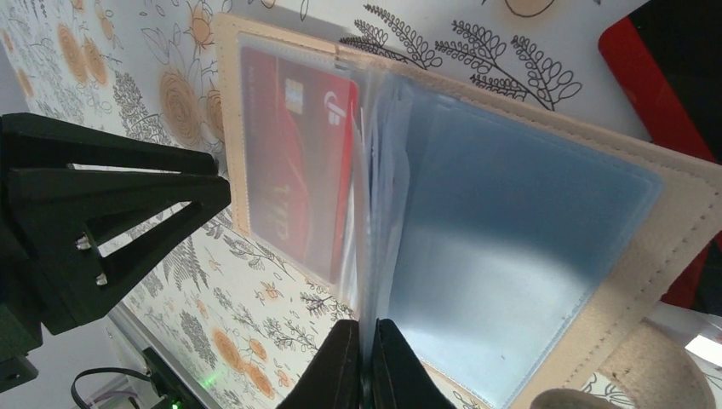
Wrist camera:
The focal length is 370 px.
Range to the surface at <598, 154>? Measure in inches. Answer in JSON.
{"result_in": 3.0}

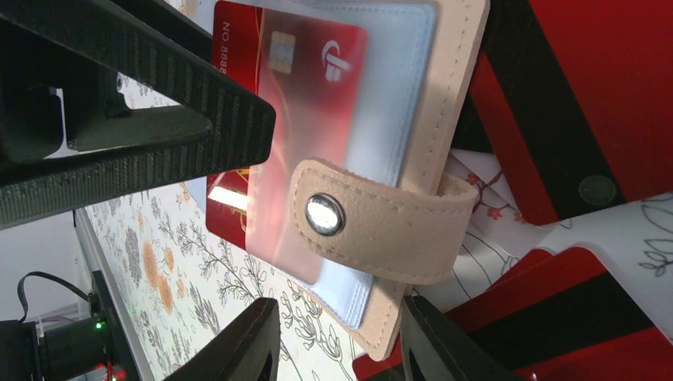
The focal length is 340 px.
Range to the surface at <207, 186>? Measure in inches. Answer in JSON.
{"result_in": 5.3}

